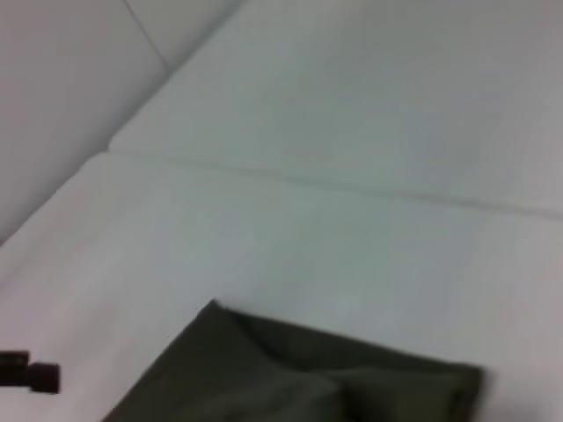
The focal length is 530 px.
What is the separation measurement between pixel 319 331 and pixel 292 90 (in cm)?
38.1

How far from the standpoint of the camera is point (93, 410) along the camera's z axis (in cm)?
46.0

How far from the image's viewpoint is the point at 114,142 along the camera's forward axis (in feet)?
2.699

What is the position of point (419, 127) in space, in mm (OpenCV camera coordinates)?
(131, -85, 528)

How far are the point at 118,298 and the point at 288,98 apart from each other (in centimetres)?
32.3

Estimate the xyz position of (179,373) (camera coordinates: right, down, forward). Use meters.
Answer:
(-0.085, 0.127, 0.424)

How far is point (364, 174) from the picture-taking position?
513 mm

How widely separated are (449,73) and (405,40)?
11.2 centimetres

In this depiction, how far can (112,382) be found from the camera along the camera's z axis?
0.472 metres

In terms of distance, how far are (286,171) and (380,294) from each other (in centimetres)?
21.0

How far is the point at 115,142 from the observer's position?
0.821 metres

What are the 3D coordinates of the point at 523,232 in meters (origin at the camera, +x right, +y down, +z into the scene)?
(0.172, 0.014, 0.390)

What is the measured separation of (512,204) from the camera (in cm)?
41.2

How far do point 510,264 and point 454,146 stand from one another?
0.478ft

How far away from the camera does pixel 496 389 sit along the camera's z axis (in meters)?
0.322

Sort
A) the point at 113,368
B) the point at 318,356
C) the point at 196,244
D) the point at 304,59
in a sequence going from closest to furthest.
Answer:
the point at 318,356 → the point at 113,368 → the point at 196,244 → the point at 304,59

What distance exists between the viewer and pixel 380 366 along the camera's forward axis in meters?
0.363

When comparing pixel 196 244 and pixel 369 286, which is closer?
pixel 369 286

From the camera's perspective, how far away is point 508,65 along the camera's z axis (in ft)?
1.750

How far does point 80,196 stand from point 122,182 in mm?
75

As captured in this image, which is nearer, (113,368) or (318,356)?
(318,356)

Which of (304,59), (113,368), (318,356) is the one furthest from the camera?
(304,59)

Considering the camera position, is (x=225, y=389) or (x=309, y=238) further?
(x=309, y=238)
